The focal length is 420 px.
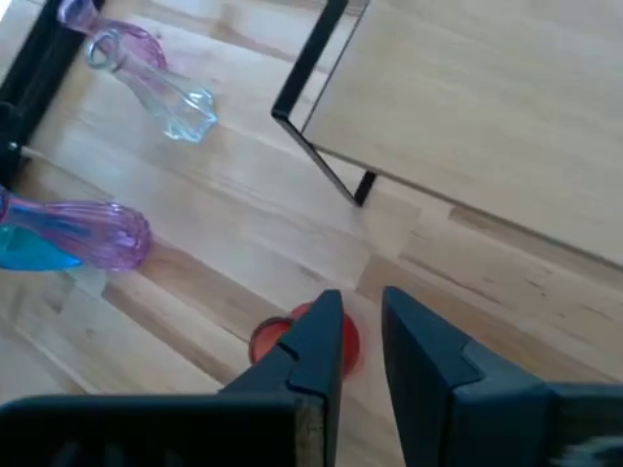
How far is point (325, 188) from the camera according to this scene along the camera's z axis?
396 mm

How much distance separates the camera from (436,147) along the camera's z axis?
0.713ft

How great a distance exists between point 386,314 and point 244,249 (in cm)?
32.7

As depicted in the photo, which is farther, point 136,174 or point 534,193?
point 136,174

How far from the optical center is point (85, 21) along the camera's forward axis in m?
0.405

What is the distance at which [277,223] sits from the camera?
0.406 metres

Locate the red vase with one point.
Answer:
(265, 339)

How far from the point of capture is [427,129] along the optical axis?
22.1 cm

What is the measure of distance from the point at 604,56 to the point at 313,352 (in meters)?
0.217

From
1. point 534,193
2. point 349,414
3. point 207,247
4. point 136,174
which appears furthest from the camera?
point 136,174

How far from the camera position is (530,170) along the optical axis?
20.0 cm

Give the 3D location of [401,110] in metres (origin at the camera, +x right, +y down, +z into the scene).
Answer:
(0.049, -0.066, 0.227)

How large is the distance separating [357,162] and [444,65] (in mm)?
69

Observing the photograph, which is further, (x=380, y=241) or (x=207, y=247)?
(x=207, y=247)

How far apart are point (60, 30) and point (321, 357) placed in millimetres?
657

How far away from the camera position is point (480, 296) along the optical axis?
0.332 metres

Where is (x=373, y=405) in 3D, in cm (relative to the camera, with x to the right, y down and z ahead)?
(5.1, 14.1, 34.3)

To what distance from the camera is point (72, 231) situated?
0.390 m
